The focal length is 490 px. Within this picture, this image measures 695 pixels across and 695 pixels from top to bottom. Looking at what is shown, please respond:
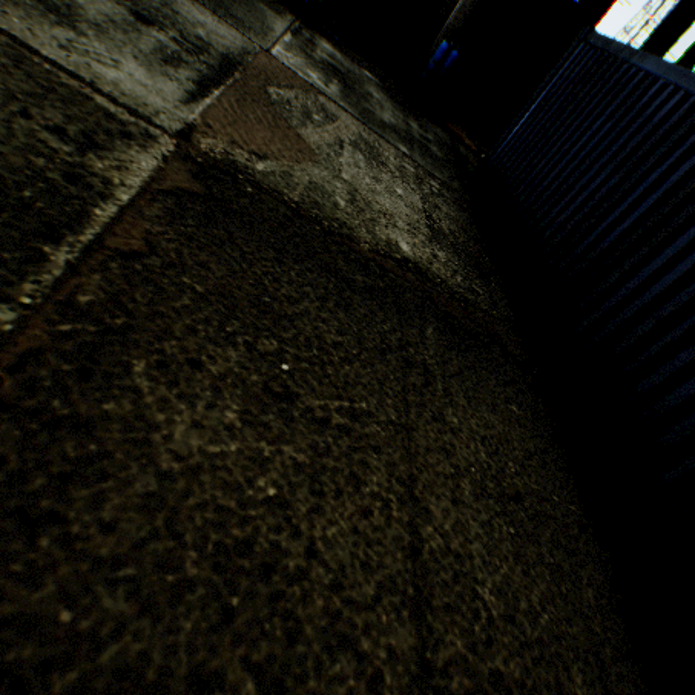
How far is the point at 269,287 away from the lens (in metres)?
3.59

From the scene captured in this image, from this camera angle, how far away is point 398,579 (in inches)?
94.5

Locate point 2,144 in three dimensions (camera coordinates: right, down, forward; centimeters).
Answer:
(-200, -115, 310)

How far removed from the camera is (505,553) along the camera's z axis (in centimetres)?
298

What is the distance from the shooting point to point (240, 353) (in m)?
2.95

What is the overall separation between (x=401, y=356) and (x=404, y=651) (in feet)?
7.40

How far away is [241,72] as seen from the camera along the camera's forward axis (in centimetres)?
653

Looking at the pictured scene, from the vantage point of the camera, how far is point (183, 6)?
23.0 feet

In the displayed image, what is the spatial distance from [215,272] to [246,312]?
1.20ft

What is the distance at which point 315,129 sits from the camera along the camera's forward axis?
6.68 meters

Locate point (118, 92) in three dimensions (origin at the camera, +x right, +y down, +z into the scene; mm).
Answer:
(-1854, -2050, 4354)

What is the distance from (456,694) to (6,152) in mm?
3794

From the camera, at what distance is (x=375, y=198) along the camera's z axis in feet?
20.3

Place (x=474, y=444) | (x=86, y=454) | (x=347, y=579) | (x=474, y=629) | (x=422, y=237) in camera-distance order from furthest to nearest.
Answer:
(x=422, y=237) > (x=474, y=444) > (x=474, y=629) > (x=347, y=579) > (x=86, y=454)

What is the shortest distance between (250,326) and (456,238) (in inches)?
181

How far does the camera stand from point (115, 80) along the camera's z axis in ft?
14.7

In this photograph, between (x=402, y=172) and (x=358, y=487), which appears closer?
(x=358, y=487)

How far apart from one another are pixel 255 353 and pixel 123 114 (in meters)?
2.47

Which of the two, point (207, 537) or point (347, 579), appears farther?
point (347, 579)

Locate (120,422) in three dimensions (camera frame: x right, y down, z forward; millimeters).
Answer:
(-1003, 344, 2209)

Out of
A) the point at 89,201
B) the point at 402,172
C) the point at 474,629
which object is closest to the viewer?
the point at 474,629

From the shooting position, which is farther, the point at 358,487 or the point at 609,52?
the point at 609,52

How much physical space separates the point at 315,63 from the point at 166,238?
23.9 ft
